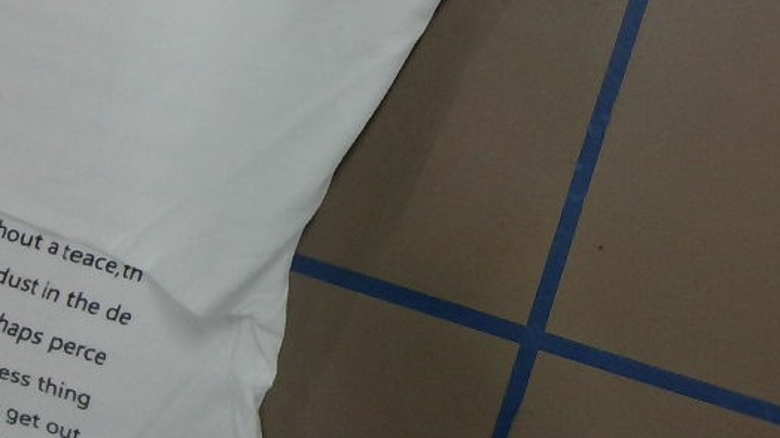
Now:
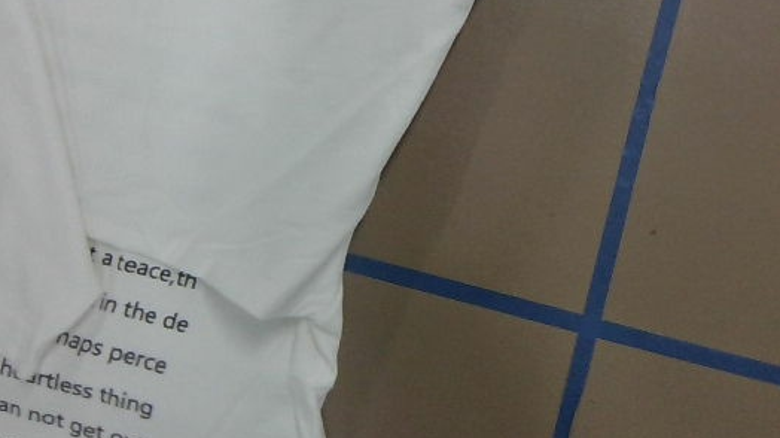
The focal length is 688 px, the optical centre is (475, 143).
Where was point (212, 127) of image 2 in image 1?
[166, 120]
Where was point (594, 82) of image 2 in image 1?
[551, 96]
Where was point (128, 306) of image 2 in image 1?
[71, 296]
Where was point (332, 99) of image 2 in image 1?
[289, 98]
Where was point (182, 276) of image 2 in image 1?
[128, 268]
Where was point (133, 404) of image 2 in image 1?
[70, 394]
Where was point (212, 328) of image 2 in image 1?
[154, 322]
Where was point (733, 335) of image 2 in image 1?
[674, 355]
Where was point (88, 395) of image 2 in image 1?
[26, 383]
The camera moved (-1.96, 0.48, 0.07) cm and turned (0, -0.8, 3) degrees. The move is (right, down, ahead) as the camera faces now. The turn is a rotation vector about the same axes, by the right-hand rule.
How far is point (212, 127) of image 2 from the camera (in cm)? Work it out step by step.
In image 1: (166, 120)
Lens distortion: small
With the camera's turn undone = (166, 120) rotated by (0, 0.8, -3) degrees = (177, 136)
Shift in x = 177 - 212 = -35 px
Pixels from centre = 177 - 475 = -298 px
Depth = (focal length * move right - pixels from centre * move ahead) / shift = (688 * (-1.96) - (-298) * 0.07) / (-35) = (-1348.48 - (-20.86)) / (-35) = -1327.62 / (-35) = 37.9 cm
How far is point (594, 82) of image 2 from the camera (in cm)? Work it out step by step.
In image 1: (551, 96)
Lens distortion: small
With the camera's turn undone = (551, 96) rotated by (0, 0.8, -3) degrees = (558, 92)
Shift in x = 558 - 594 = -36 px
Pixels from centre = 558 - 475 = 83 px
Depth = (focal length * move right - pixels from centre * move ahead) / shift = (688 * (-1.96) - 83 * 0.07) / (-36) = (-1348.48 - 5.81) / (-36) = -1354.29 / (-36) = 37.6 cm
